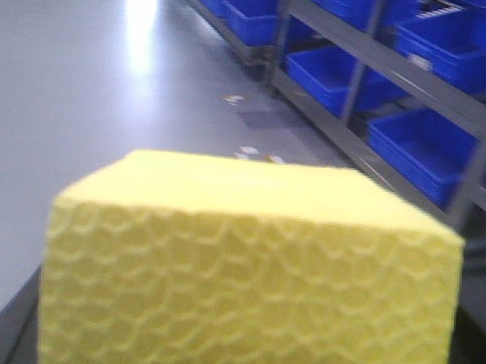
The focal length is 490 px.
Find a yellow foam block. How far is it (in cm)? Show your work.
Location: (205, 277)
Opposite edges: (42, 275), (459, 275)
Size in pixels = 459 - 42 = 417 px
Real size ≈ 6.1 cm
Distance = focal length × real size / size in pixels = 490 × 6.1 / 417 = 7.2 cm
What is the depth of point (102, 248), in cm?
6.9
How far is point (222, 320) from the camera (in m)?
0.072
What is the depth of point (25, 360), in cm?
8.1
